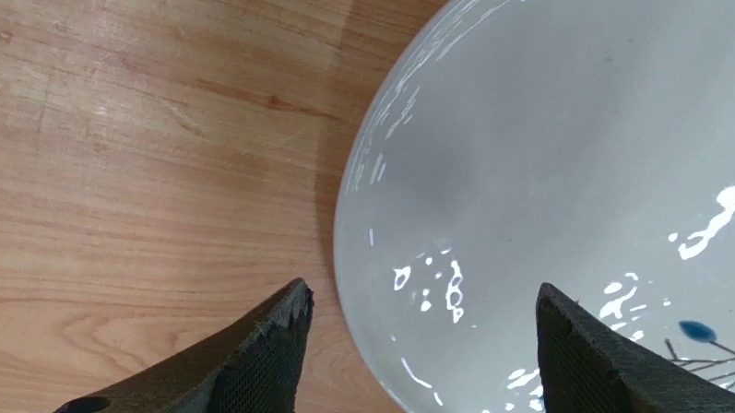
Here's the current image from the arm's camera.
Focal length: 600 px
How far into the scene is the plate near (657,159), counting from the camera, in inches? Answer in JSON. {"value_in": 7.2}
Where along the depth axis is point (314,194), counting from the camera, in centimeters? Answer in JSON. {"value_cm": 18.4}
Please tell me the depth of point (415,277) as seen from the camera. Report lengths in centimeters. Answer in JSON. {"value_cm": 19.1}
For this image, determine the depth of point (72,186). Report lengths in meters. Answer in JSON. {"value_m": 0.168}
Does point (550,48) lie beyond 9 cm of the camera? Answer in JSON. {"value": true}
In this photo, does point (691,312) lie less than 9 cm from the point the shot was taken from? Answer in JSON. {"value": false}
